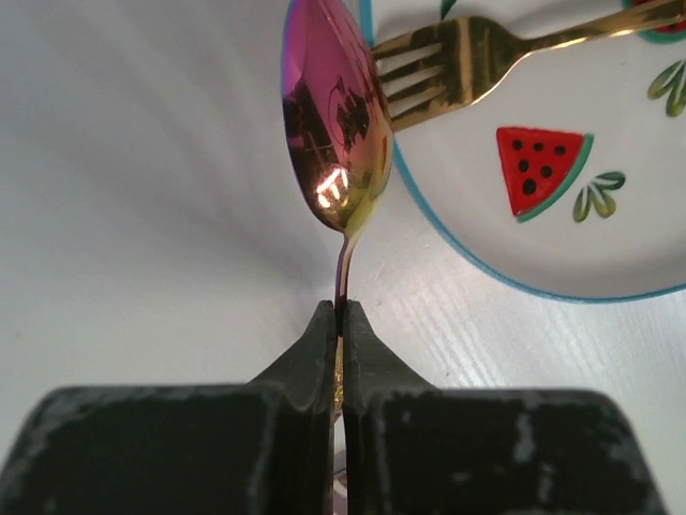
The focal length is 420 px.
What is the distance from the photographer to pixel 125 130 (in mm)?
121

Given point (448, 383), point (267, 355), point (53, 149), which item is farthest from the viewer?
point (448, 383)

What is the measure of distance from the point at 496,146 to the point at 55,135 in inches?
5.33

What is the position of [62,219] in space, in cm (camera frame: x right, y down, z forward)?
(-8.9, -1.2, 13.0)

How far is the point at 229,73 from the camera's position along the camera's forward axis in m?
0.119

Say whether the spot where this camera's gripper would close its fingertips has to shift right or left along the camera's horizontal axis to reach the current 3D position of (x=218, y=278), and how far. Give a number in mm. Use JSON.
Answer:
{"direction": "left", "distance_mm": 43}

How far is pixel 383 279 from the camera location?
160 millimetres

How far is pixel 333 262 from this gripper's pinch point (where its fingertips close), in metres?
0.018

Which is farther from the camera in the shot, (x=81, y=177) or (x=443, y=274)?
(x=443, y=274)

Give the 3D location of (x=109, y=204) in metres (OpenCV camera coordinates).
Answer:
(-0.074, -0.017, 0.130)

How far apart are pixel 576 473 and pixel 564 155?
135mm

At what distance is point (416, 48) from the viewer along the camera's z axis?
11.8cm

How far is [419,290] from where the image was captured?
0.542 ft

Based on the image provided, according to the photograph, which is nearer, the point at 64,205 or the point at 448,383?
the point at 64,205

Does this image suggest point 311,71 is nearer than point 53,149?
Yes

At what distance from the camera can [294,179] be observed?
0.136 meters

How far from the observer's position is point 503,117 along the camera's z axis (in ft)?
0.438

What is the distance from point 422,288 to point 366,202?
2.59 inches

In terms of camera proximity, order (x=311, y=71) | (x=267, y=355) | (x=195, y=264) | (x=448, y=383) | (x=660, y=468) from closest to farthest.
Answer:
1. (x=311, y=71)
2. (x=195, y=264)
3. (x=267, y=355)
4. (x=448, y=383)
5. (x=660, y=468)

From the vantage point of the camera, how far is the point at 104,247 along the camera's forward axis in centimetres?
13.7

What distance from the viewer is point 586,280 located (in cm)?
15.8

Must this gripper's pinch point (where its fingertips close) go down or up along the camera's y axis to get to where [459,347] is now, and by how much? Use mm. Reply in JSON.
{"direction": "down", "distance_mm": 20}

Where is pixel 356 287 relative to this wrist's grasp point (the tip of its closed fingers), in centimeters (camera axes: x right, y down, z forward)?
(0.6, -0.8, 1.0)

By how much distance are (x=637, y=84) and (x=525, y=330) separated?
0.104 metres

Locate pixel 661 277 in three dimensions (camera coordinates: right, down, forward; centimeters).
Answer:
(12.2, 0.7, 15.9)

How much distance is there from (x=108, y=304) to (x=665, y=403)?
11.05 inches

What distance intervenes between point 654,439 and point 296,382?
0.267 metres
